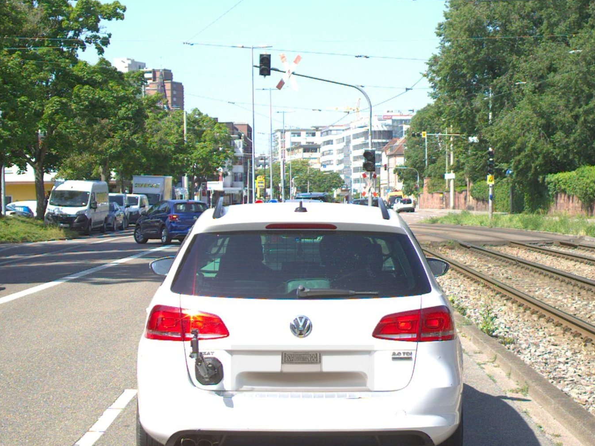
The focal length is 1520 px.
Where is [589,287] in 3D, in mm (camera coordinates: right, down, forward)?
(4730, 1042, 24572)

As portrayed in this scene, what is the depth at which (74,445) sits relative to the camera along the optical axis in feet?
29.8

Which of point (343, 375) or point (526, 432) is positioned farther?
point (526, 432)

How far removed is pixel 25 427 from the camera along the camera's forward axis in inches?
384

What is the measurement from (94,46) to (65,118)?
455 cm

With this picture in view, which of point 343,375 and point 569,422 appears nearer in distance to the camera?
point 343,375

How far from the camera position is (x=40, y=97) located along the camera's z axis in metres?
62.5

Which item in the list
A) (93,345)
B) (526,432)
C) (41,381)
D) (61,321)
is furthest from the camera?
(61,321)

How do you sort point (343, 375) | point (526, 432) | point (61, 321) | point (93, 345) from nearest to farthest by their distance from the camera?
1. point (343, 375)
2. point (526, 432)
3. point (93, 345)
4. point (61, 321)

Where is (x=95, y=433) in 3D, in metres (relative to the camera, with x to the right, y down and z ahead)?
(-1.25, 1.30, 9.48)

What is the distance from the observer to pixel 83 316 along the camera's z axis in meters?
18.7

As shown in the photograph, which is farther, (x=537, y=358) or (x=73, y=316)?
(x=73, y=316)

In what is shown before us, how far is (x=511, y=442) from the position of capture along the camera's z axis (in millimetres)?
9117

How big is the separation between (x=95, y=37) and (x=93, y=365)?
62703 millimetres

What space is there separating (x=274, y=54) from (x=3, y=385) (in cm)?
4112

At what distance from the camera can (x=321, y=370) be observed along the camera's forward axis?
705 centimetres

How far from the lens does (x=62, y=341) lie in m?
15.4

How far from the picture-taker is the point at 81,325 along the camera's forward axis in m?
17.4

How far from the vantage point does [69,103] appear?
69994mm

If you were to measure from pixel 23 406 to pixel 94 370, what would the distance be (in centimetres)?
221

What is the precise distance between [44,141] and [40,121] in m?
8.64

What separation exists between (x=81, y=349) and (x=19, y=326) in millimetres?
2813

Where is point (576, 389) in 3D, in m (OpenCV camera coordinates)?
(2.09, 1.24, 11.34)
